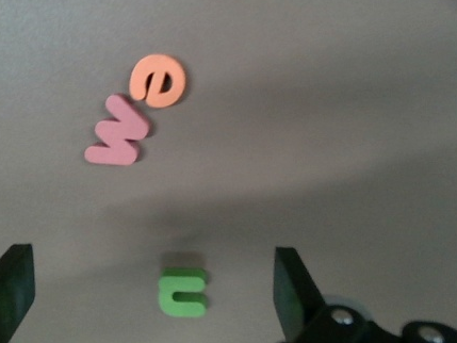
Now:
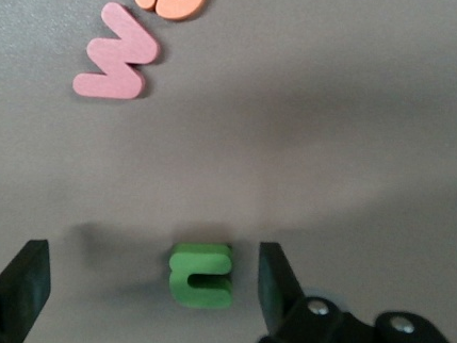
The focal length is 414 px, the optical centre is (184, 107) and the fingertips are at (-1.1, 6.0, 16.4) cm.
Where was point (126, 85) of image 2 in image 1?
[125, 155]
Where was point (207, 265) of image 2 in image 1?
[186, 285]
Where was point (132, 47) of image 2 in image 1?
[129, 128]
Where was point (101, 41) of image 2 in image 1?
[106, 123]
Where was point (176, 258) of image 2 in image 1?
[163, 280]
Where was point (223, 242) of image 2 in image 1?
[198, 266]
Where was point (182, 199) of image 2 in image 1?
[167, 235]
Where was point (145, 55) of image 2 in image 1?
[139, 134]
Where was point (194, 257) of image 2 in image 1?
[176, 279]
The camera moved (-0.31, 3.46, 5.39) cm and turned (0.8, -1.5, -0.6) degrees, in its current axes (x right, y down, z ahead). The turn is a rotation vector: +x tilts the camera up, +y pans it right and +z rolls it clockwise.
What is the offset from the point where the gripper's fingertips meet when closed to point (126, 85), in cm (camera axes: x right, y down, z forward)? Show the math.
Same point in image 1: (125, 155)
Lens distortion: small
Corrected for the turn = (125, 155) rotated by (-0.8, 1.5, 0.6) degrees = (135, 160)
Disparity in y = 160 - 85 = 75 px
Pixels from centre = 160 - 107 = 53 px
Depth = (focal length * move down - pixels from centre * move ahead) / disparity = (414 * 3.46 - 53 * 5.39) / 75 = (1432.44 - 285.67) / 75 = 1146.77 / 75 = 15.3 cm
Right of the camera = (x - centre x) * depth / focal length = (126 - 184) * 15.3 / 414 = -2.1 cm
Down from the camera = (y - centre y) * depth / focal length = (85 - 107) * 15.3 / 414 = -0.8 cm
From the fingertips = (right, down, depth) - fingertips = (-2.1, -0.8, 15.3) - (-1.1, 6.0, 16.4) = (-1.0, -6.8, -1.1) cm
Between the fingers? no
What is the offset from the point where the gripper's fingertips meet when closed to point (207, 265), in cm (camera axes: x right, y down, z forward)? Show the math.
Same point in image 1: (186, 285)
Lens distortion: small
Corrected for the turn = (186, 285) rotated by (-0.8, 1.5, 0.6) degrees = (195, 292)
Disparity in y = 292 - 265 = 27 px
Pixels from centre = 292 - 107 = 185 px
Depth = (focal length * move down - pixels from centre * move ahead) / disparity = (414 * 3.46 - 185 * 5.39) / 27 = (1432.44 - 997.15) / 27 = 435.29 / 27 = 16.1 cm
Right of the camera = (x - centre x) * depth / focal length = (207 - 184) * 16.1 / 414 = 0.9 cm
Down from the camera = (y - centre y) * depth / focal length = (265 - 107) * 16.1 / 414 = 6.1 cm
From the fingertips = (right, down, depth) - fingertips = (0.9, 6.1, 16.1) - (-1.1, 6.0, 16.4) = (2.0, 0.1, -0.3) cm
Between the fingers? yes
